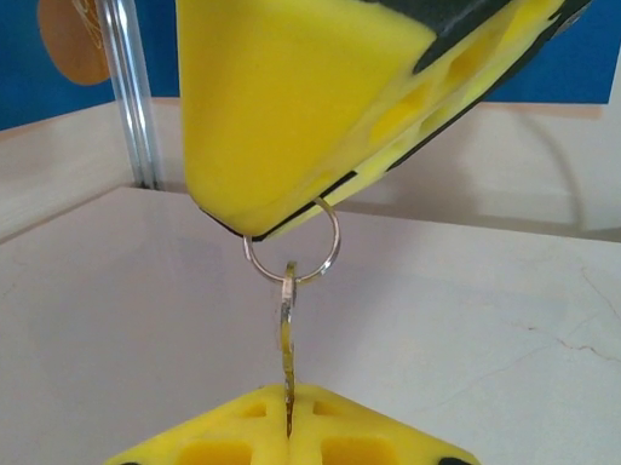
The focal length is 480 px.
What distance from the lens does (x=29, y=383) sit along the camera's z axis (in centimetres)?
34.0

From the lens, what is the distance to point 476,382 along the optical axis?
1.075ft

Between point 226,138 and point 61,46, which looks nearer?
point 226,138

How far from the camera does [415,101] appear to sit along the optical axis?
2.66 inches

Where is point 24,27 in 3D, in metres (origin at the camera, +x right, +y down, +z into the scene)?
(-0.369, -0.265, 0.590)

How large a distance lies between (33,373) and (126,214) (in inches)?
12.49

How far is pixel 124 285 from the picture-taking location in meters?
0.466

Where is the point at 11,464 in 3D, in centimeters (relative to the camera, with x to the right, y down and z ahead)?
(-18.2, 14.1, 27.6)

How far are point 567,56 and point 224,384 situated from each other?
479 mm

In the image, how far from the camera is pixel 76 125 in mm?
680

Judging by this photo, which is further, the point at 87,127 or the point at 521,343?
the point at 87,127

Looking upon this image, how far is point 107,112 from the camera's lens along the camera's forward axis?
727 millimetres

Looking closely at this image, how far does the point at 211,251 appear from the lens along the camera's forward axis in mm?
525

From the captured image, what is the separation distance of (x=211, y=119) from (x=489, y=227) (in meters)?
0.601

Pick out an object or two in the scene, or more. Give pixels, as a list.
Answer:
- silver key ring (293,245)

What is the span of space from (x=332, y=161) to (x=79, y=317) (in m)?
0.417

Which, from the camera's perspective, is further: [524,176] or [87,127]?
[87,127]

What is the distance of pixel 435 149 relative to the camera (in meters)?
0.610
